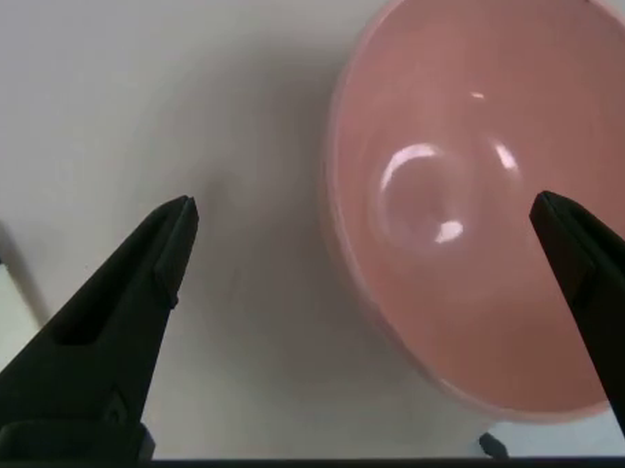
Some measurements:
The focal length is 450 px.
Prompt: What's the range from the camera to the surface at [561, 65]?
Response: 181 mm

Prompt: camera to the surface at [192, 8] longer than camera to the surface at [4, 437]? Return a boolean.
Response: true

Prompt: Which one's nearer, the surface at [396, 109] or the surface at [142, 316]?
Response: the surface at [142, 316]

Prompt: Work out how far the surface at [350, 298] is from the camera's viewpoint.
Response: 199 mm

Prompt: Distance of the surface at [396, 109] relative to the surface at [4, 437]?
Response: 170 mm

